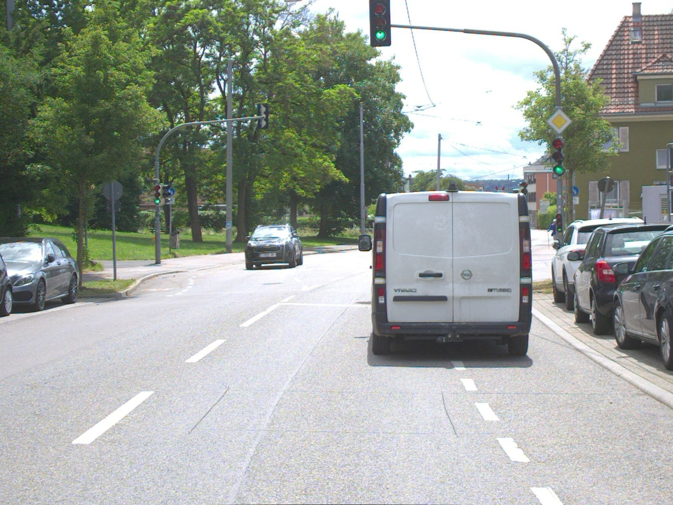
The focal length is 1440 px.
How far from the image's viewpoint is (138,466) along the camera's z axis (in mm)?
9093

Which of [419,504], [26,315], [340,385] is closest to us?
[419,504]

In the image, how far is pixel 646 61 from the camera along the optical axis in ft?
249

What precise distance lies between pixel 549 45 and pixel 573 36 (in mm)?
2604

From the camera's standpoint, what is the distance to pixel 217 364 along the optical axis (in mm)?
15828

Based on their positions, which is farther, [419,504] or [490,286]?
[490,286]

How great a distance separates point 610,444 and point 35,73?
27480 mm

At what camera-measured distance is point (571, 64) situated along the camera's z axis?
1338 inches

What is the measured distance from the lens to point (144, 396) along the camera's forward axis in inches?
503

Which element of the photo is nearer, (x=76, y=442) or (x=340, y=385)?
(x=76, y=442)

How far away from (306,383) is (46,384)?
2518mm

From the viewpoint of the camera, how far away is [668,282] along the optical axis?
608 inches

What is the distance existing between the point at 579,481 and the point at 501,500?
30.8 inches

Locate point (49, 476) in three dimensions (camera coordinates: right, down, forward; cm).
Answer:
(-177, 137, 888)

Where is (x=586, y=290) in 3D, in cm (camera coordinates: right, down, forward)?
(387, 58, 2233)

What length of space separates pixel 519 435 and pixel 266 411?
2.21 meters

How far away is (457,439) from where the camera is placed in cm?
1057

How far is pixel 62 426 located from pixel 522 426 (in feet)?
11.6

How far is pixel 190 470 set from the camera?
29.5 feet

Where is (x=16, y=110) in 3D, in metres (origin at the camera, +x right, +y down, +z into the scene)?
(-7.87, -3.47, 35.39)

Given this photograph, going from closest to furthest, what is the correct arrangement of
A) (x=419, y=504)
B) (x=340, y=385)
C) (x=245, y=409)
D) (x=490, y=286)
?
(x=419, y=504) → (x=245, y=409) → (x=340, y=385) → (x=490, y=286)

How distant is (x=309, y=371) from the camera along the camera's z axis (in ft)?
49.8

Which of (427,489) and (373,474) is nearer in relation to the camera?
(427,489)
